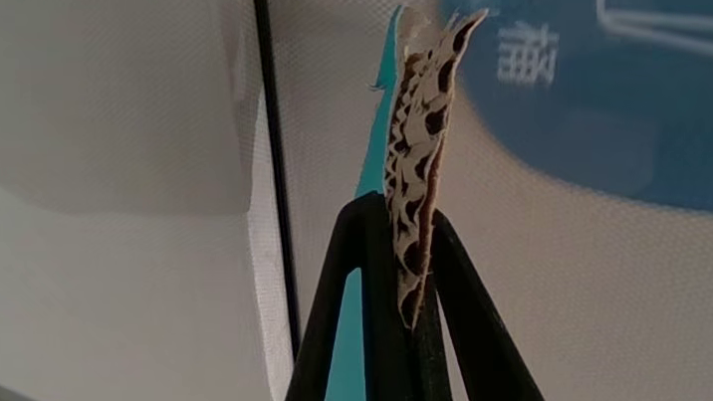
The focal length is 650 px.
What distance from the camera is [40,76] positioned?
16.2 cm

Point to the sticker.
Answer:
(692, 76)

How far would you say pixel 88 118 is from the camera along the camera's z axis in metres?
0.164

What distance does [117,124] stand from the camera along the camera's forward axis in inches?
6.38

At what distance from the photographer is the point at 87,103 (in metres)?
0.162
